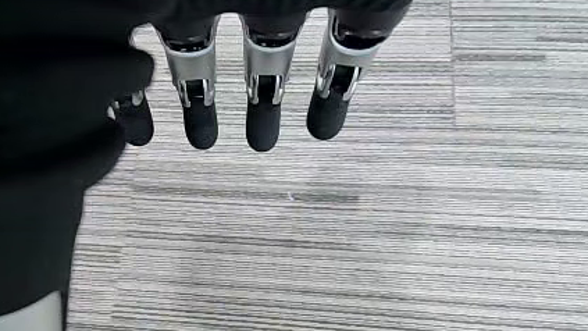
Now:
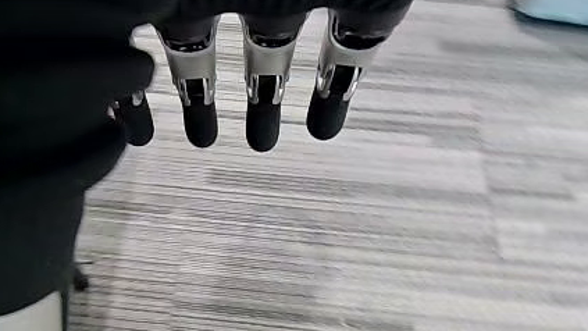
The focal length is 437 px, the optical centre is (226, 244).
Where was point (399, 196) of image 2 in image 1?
hidden
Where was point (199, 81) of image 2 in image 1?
on the gripper
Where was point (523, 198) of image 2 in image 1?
[489, 56]
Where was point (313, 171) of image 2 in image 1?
hidden
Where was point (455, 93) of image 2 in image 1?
out of view
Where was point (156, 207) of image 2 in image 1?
hidden
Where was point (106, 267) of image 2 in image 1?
hidden
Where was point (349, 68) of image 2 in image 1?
on the gripper
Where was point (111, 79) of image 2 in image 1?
on the gripper
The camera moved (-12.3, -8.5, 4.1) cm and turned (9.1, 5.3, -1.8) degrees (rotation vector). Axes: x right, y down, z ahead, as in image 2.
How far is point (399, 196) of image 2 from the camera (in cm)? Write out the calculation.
Match in image 1: hidden, so can't triangulate
Depth by eye ≈ 66.7 cm
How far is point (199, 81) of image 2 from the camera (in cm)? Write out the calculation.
Match in image 1: it moves with the camera, so can't triangulate
Depth by eye ≈ 15.7 cm
